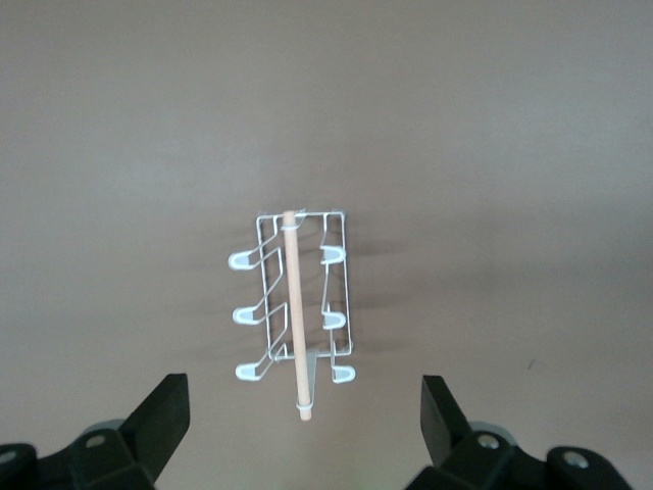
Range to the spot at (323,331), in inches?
25.0
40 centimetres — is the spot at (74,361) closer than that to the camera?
no
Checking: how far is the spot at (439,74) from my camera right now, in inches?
22.6
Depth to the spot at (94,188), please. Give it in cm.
60.1
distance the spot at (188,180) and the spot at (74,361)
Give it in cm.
35.7
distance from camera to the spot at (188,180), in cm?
59.9
